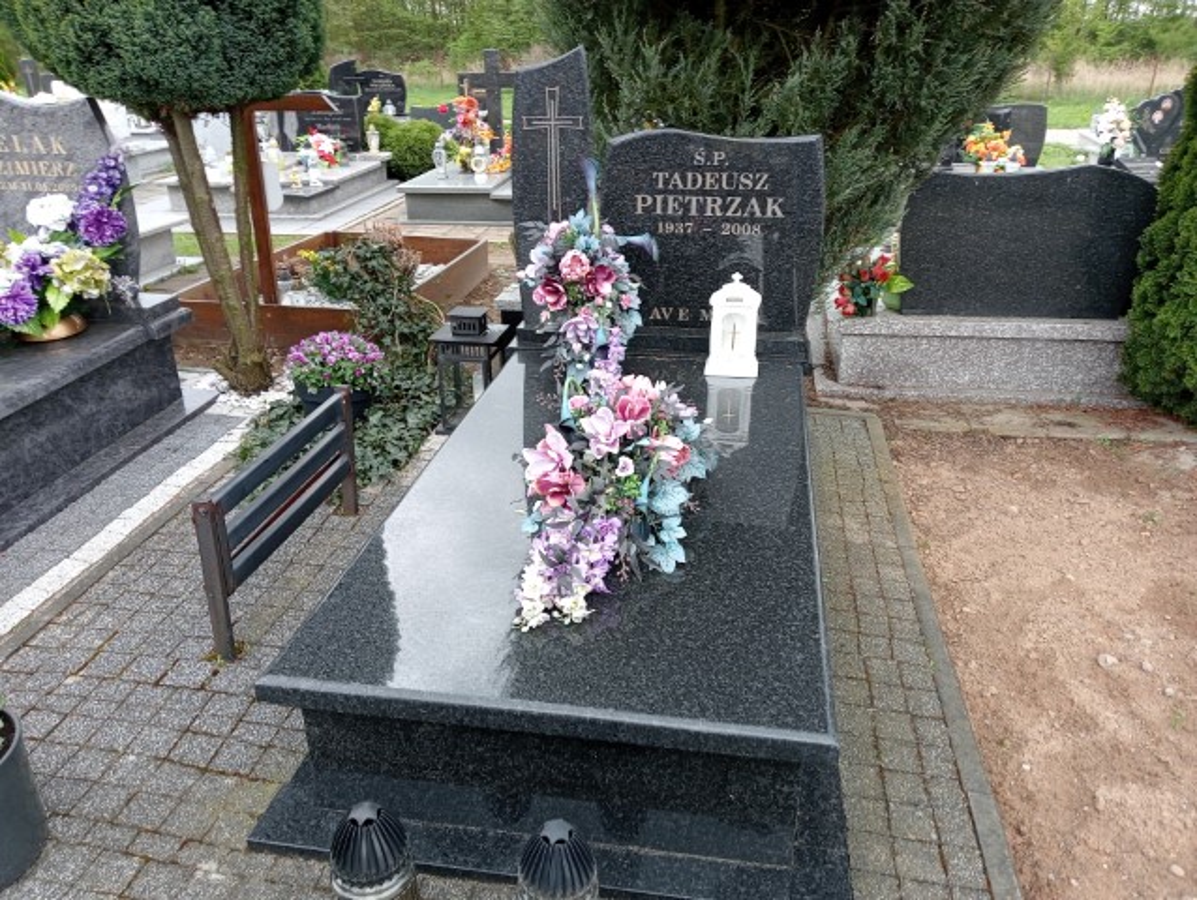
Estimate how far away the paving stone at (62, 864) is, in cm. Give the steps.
Endpoints: (42, 855), (95, 870)
Physical size: about 10.2 cm
Size in pixels = sqrt((95 - 42)^2 + (870 - 855)^2) = 55 px
Focal length: about 970 px
Depth = focal length * physical size / size in pixels = 970 * 10.2 / 55 = 179.9 cm
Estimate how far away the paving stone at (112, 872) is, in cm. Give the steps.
Endpoints: (82, 873), (138, 872)
Physical size: about 10.5 cm
Size in pixels = sqrt((138 - 82)^2 + (873 - 872)^2) = 56 px
Depth = focal length * physical size / size in pixels = 970 * 10.5 / 56 = 181.9 cm
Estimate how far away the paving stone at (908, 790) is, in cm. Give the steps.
Endpoints: (885, 788), (925, 788)
Physical size: about 9.1 cm
Size in pixels = 925 - 885 = 40 px
Depth = focal length * physical size / size in pixels = 970 * 9.1 / 40 = 220.7 cm
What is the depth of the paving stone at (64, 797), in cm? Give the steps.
Endpoints: (37, 784), (92, 784)
Physical size: about 11.9 cm
Size in pixels = 92 - 37 = 55 px
Depth = focal length * physical size / size in pixels = 970 * 11.9 / 55 = 209.9 cm
